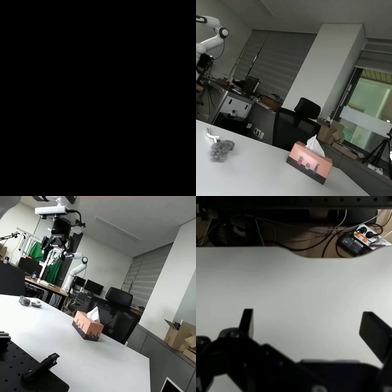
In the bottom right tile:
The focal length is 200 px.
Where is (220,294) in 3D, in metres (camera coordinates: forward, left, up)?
(0.570, 0.217, -0.002)

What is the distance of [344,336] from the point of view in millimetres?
559

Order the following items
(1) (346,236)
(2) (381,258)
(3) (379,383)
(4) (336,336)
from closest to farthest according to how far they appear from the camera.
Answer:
(3) (379,383) → (2) (381,258) → (4) (336,336) → (1) (346,236)

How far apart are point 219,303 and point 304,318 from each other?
0.255 meters

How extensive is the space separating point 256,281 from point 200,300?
0.194 metres

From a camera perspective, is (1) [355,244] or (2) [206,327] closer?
(2) [206,327]

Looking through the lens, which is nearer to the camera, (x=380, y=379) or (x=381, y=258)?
(x=380, y=379)

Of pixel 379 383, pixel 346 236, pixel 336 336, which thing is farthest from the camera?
pixel 346 236

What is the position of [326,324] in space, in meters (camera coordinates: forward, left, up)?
(0.557, -0.088, -0.083)

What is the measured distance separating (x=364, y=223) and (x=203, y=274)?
82.3 centimetres

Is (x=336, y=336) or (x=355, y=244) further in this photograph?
(x=355, y=244)

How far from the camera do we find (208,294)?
57.3 cm

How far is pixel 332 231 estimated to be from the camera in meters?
1.044

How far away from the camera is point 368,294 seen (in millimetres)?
527

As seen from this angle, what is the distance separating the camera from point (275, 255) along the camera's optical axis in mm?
527

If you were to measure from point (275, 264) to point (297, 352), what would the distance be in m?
0.264

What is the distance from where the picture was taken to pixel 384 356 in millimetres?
137

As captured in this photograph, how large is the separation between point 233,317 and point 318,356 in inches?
10.70

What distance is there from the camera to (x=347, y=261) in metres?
0.513

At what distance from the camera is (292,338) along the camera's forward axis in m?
0.577

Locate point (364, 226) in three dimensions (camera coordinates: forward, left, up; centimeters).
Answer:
(103.6, -34.5, 33.1)

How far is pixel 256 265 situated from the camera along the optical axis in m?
0.539

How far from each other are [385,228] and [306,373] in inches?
43.96
